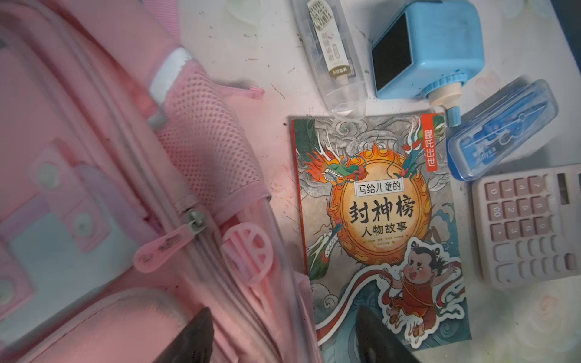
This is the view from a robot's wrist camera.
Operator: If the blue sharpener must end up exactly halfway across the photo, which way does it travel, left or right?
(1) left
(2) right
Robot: (1)
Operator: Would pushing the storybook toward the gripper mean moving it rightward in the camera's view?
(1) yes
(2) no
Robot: (2)
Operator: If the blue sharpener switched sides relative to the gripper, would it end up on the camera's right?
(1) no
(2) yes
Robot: (1)
